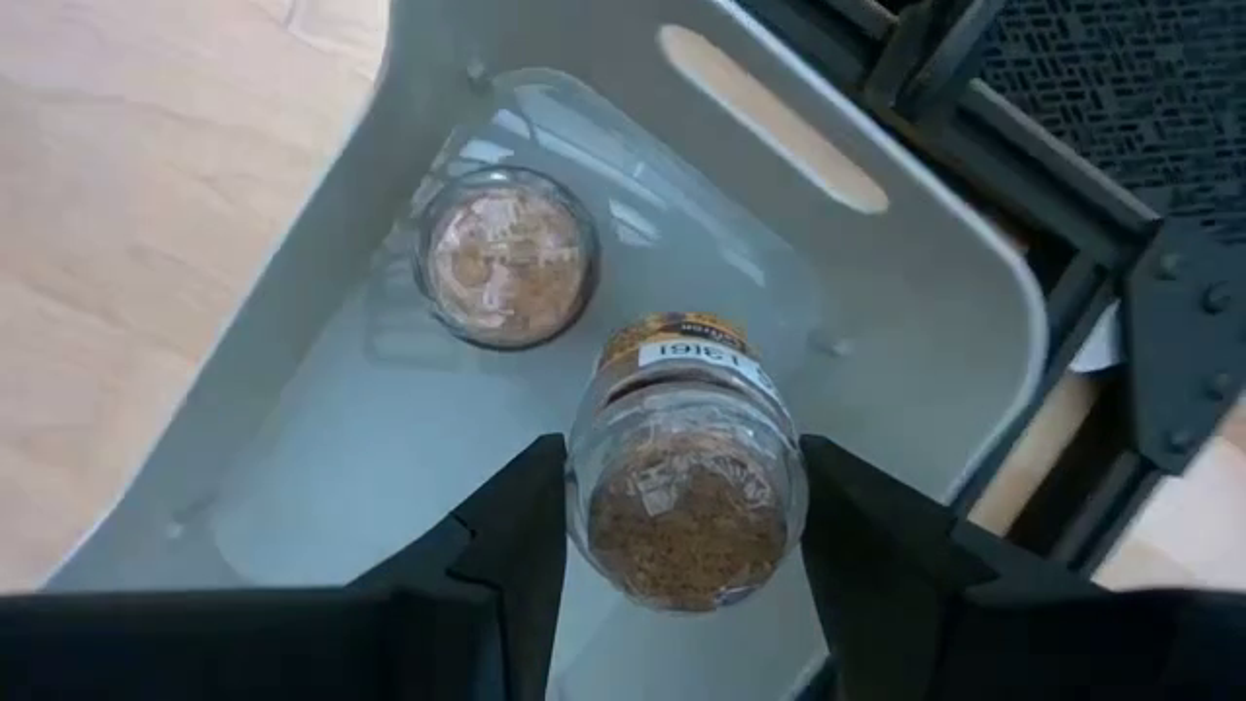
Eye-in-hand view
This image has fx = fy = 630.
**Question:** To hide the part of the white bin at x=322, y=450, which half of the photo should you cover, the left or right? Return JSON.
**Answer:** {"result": "left"}

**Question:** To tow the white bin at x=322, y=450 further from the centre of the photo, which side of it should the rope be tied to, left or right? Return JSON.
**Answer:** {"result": "left"}

